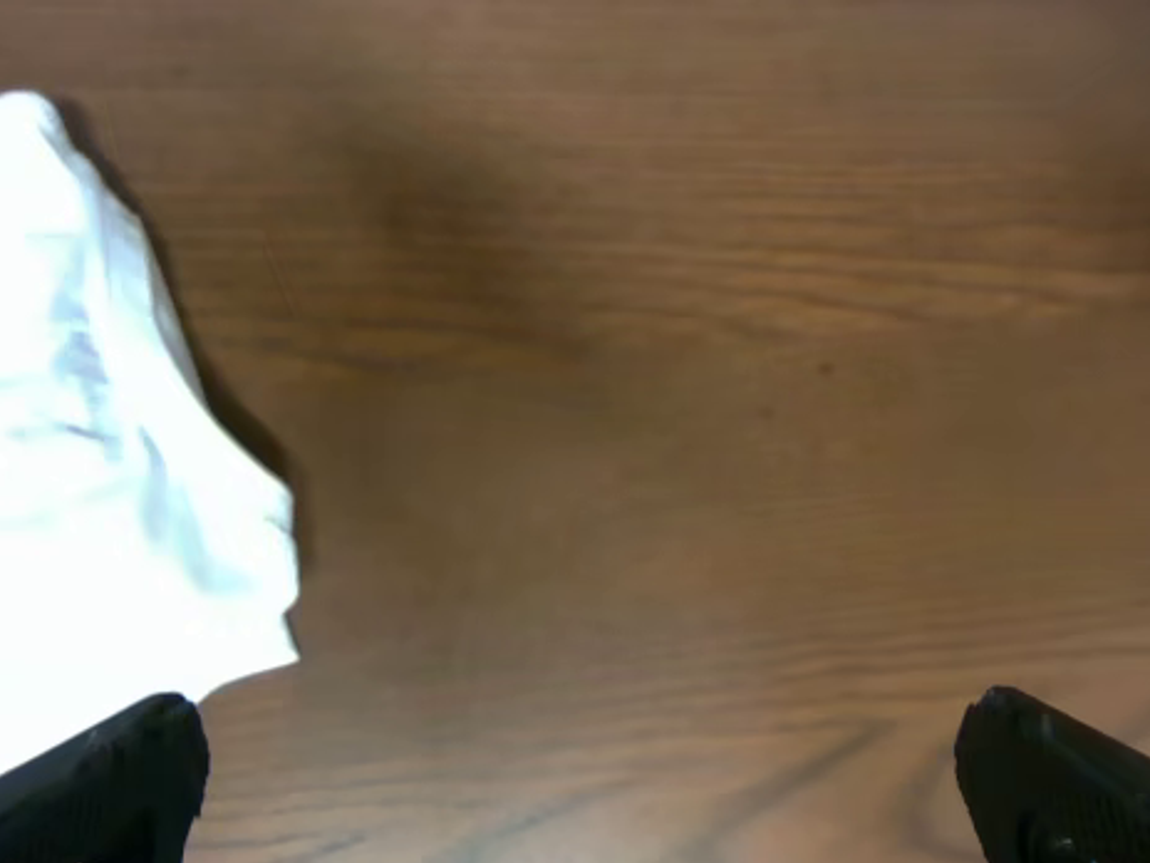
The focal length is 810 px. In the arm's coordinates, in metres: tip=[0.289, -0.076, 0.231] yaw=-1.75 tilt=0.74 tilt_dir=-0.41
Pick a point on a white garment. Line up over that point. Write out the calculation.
White garment: pixel (43, 574)
Going straight down, the gripper lands at: (461, 678)
Offset right in the picture ≈ -0.136 m
Offset up in the picture ≈ 0.032 m
Picture right, in the arm's axes = (cos(yaw), sin(yaw)) = (cos(-1.75), sin(-1.75)) = (-0.178, -0.984)
Picture up, in the arm's axes = (-sin(yaw), cos(yaw)) = (0.984, -0.178)
Move = offset right * picture right + offset up * picture up = -0.136 * (-0.178, -0.984) + 0.032 * (0.984, -0.178) = (0.056, 0.128) m
Target = tip + move = (0.289, -0.076) + (0.056, 0.128) = (0.345, 0.052) m
Distance to move = sqrt(0.056^2 + 0.128^2) = 0.140 m
Lined up before the move (within 0.02 m)? 0.140 >= 0.02, so no
